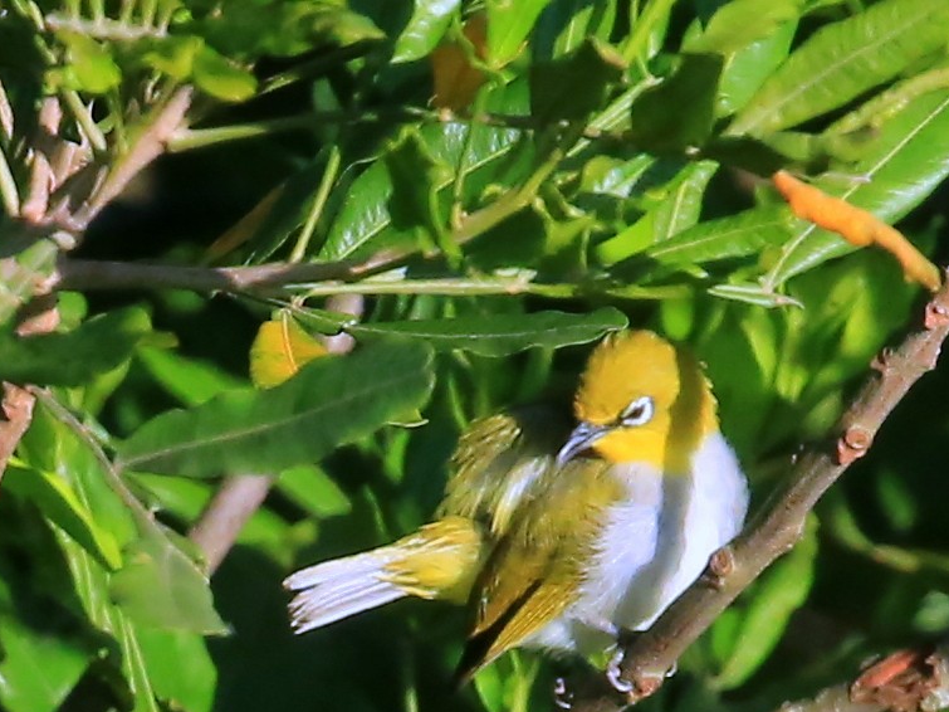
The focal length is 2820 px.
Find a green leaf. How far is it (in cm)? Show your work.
Pixel: (285, 415)
Opposite edges: (118, 467), (431, 372)
Span in pixels = √((431 - 118)² + (467 - 372)²) = 327 px
Actual span ≈ 6.3 cm
Distance = focal length · actual span / span in pixels = 2820 · 6.3 / 327 = 54.3 cm
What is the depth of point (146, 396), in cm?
80.7
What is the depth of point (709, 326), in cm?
78.9
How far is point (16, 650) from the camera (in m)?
0.73
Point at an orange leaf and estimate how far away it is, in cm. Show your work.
Pixel: (856, 227)
Opposite edges: (772, 176), (939, 277)
Span in pixels = √((939 - 772)² + (277 - 176)²) = 195 px
Actual span ≈ 3.6 cm
Distance = focal length · actual span / span in pixels = 2820 · 3.6 / 195 = 52.1 cm
